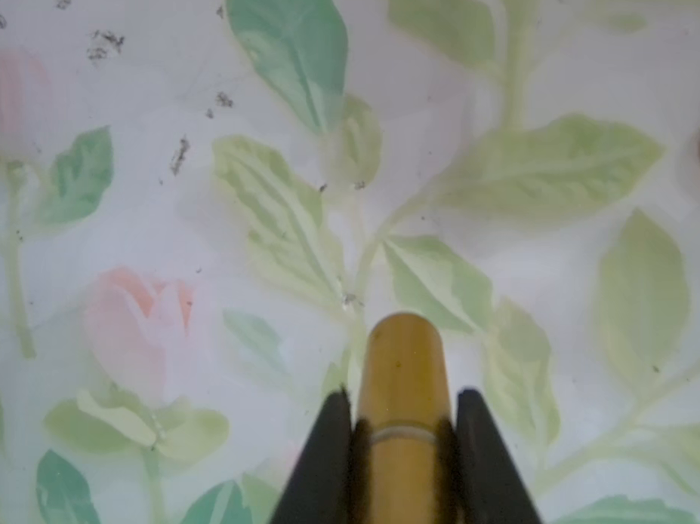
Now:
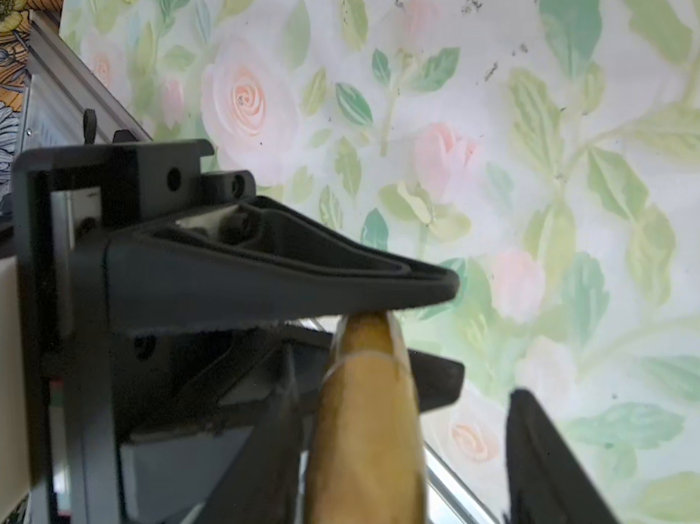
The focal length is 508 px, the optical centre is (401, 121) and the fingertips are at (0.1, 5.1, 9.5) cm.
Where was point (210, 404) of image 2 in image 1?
out of view
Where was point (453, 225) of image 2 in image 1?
[197, 432]
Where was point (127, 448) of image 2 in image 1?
out of view
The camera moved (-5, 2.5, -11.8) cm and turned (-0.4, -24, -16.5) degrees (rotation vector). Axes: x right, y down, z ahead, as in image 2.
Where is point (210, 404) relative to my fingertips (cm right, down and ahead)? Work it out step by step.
Same point in image 1: out of view, so can't triangulate
Depth by eye ≈ 12.6 cm
Right of the camera ≈ -4.7 cm
Down from the camera ≈ 6.5 cm
From the fingertips = (right, down, depth) - fingertips = (-4.7, 6.5, 12.6) - (0.1, 5.1, 9.5) = (-4.8, 1.4, 3.1) cm
Between the fingers? no
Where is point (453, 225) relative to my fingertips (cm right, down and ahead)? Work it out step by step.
Same point in image 1: (197, 432)
Lens distortion: small
Corrected for the turn = (197, 432) rotated by (0.4, 24, 16.5) degrees = (348, 362)
Shift in y = 362 - 225 = 137 px
Pixels from centre = 362 - 121 = 241 px
Depth = (focal length × move down - pixels from centre × move ahead) / shift = (508 × 2.5 - 241 × (-11.8)) / 137 = (1270 - (-2843.8)) / 137 = 4113.8 / 137 = 30.0 cm
Right of the camera ≈ 3.1 cm
Down from the camera ≈ 5.7 cm
From the fingertips = (right, down, depth) - fingertips = (3.1, 5.7, 30.0) - (0.1, 5.1, 9.5) = (3.0, 0.6, 20.5) cm
Between the fingers? no
